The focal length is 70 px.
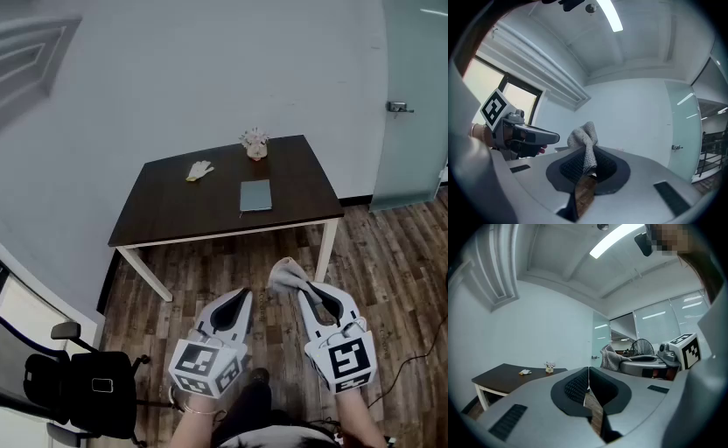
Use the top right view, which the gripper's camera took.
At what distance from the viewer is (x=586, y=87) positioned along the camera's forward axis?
231.3cm

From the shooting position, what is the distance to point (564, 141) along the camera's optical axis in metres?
1.771

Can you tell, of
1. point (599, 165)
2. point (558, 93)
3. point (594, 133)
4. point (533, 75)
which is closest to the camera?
point (599, 165)

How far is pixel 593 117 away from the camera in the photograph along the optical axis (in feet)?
5.698

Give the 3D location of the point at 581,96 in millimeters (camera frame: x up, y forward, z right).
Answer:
(495, 1967, -236)

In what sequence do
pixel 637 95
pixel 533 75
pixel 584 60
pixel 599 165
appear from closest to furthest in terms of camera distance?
pixel 599 165 < pixel 533 75 < pixel 637 95 < pixel 584 60

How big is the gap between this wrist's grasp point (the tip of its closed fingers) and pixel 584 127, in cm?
3.8

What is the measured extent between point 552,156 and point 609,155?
65mm

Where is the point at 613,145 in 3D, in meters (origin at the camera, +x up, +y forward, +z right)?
(-0.695, 1.268, 0.515)

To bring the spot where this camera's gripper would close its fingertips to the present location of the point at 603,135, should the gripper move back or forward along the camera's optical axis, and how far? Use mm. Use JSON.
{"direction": "forward", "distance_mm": 1349}

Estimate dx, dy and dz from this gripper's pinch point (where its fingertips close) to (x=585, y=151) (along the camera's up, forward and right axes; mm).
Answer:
(-5, -14, 1)

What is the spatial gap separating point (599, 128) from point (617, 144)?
1.838ft

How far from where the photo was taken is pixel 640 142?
103.1 centimetres

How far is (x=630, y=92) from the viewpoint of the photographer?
1444 mm

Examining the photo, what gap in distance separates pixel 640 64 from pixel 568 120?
305.2 centimetres

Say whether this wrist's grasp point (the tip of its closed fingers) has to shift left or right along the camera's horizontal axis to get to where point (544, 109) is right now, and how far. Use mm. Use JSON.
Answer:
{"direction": "left", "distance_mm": 1025}

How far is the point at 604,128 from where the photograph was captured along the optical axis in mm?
1504

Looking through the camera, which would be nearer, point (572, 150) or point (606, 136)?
point (572, 150)

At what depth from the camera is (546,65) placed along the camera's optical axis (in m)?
0.965

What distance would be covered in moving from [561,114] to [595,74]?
2080mm

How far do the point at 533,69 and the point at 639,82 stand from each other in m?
2.432

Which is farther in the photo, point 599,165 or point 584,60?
point 584,60

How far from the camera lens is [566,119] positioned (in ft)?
6.246

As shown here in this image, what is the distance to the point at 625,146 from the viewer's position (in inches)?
44.98

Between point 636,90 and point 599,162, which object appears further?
point 636,90

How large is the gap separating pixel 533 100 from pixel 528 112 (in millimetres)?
298

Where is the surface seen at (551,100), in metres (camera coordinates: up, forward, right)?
(0.302, 1.529, -0.943)
